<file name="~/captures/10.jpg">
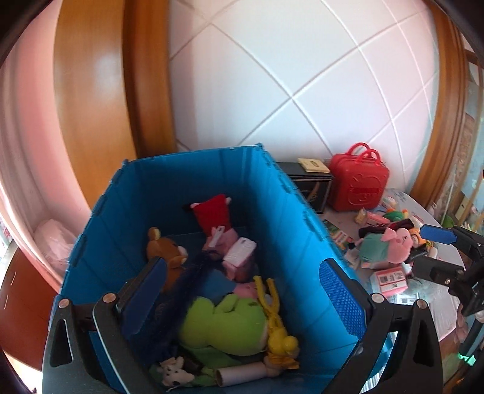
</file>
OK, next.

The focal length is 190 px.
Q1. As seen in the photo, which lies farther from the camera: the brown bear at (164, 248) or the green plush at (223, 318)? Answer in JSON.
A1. {"estimate": "brown bear"}

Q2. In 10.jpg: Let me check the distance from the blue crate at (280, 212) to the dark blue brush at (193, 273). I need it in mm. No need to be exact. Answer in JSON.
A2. {"estimate_mm": 233}

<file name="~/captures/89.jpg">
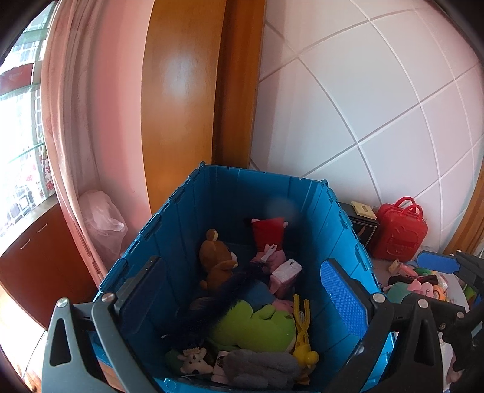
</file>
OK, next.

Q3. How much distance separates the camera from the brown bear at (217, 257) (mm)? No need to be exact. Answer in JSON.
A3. {"estimate_mm": 499}

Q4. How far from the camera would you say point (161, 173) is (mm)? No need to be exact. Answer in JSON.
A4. {"estimate_mm": 680}

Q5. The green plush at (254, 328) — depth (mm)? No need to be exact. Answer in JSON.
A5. {"estimate_mm": 323}

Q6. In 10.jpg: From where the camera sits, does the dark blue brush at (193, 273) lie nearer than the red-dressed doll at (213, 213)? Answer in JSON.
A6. {"estimate": true}

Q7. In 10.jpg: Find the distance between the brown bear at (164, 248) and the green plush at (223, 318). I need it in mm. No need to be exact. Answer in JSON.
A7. {"estimate_mm": 238}

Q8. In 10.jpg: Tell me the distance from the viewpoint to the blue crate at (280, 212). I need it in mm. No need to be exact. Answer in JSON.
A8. {"estimate_mm": 367}

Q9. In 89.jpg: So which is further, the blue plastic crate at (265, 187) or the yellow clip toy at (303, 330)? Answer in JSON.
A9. {"estimate": "blue plastic crate"}

